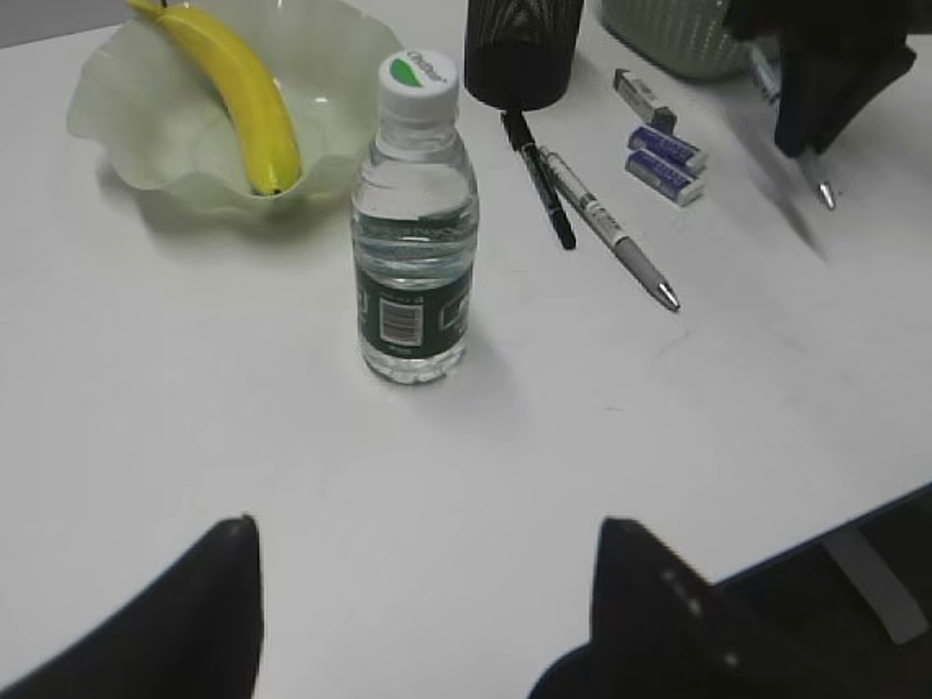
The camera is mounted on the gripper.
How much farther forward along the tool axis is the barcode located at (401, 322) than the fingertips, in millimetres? 265mm.
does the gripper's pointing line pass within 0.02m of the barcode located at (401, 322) Nope
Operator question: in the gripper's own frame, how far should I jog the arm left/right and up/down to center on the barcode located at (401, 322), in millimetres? 7mm left, then 46mm down.
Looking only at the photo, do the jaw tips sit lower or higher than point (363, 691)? Higher.
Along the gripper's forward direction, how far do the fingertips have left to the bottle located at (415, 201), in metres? Approximately 0.237m.
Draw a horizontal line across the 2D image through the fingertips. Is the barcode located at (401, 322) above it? Yep.
